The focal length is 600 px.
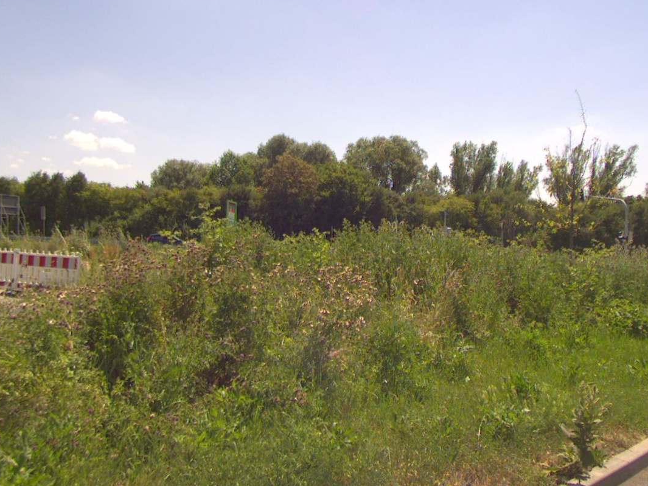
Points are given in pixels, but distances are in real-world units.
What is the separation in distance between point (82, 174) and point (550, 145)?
6361 cm

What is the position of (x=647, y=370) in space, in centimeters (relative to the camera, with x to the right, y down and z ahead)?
(364, 138, 697)

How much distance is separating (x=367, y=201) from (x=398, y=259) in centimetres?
5492

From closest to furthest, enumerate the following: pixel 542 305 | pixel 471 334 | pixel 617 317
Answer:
pixel 471 334, pixel 542 305, pixel 617 317

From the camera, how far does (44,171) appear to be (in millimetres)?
68302

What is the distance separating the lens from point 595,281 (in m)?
11.8

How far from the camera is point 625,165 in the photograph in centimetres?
7380

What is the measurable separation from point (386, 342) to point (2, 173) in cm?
7743

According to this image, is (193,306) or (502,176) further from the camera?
(502,176)

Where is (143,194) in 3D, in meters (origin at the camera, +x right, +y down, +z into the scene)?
(-20.58, -5.23, 68.03)

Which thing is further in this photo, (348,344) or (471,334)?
(471,334)

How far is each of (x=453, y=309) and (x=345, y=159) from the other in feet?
225

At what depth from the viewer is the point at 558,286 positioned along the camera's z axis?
34.6ft

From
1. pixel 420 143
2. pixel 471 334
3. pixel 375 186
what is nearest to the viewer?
pixel 471 334

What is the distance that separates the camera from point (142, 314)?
487cm

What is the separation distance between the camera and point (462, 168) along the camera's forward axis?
77980 millimetres

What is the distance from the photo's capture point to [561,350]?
26.2ft

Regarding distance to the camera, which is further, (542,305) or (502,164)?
(502,164)

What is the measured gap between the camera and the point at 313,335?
5116 millimetres

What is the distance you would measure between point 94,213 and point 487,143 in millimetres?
48027

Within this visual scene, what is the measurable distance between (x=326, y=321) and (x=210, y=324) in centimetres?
100

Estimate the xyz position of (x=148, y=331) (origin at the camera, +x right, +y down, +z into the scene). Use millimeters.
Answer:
(-1417, 683, 4795)

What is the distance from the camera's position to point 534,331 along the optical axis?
28.6ft
